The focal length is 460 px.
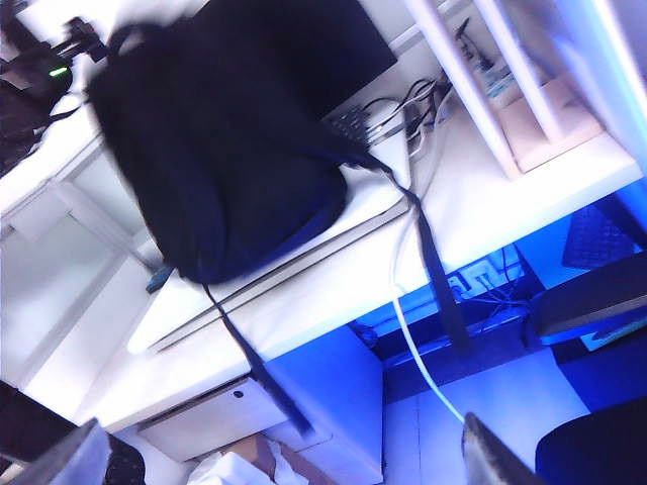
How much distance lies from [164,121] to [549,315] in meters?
0.599

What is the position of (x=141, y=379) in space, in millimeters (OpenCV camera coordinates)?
(-410, 301, 1005)

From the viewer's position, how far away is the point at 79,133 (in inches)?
47.21

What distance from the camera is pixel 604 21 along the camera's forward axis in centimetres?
42.5

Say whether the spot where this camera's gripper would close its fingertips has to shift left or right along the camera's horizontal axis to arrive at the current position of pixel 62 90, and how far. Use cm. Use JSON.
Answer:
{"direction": "left", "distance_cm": 33.5}

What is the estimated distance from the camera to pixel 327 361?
1327 mm

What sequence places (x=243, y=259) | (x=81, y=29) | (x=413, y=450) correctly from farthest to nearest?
(x=413, y=450) → (x=243, y=259) → (x=81, y=29)

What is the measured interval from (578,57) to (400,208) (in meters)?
0.327

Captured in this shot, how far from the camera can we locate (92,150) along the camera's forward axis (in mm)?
1224

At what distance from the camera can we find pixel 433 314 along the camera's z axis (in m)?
1.501

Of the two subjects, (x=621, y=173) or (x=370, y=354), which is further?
(x=370, y=354)

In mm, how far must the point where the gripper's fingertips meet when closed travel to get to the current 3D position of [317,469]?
1337

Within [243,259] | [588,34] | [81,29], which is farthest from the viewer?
[243,259]

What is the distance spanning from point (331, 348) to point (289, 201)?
0.741m

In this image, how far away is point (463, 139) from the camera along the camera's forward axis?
82.8 cm

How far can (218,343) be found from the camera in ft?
2.918

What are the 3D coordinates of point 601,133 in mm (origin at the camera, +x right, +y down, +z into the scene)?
(351, -138, 596)

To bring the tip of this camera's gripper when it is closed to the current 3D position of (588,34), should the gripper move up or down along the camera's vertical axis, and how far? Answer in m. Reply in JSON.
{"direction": "up", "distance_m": 0.243}

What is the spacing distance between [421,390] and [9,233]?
1.266 m

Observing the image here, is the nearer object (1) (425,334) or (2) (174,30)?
(2) (174,30)

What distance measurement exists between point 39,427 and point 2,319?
0.804m

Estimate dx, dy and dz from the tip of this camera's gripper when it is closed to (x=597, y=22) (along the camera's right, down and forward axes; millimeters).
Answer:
(261, -242, 335)

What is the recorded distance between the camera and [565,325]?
537 mm

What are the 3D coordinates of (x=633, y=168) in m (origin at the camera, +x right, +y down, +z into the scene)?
(0.350, -0.084, 0.531)

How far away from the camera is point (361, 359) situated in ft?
4.974

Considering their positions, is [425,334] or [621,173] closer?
[621,173]

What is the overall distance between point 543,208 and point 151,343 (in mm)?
811
